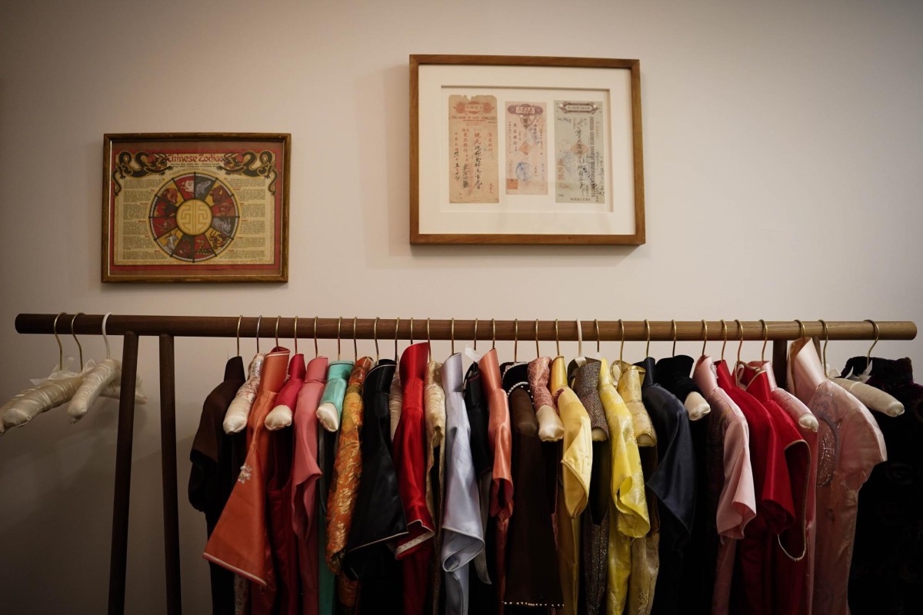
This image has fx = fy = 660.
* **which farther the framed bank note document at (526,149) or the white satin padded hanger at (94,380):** the framed bank note document
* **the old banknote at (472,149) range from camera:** 1.65 metres
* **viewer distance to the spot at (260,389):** 1.24 metres
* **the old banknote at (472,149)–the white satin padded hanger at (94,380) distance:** 0.99 metres
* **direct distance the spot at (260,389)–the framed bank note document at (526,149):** 0.88 metres
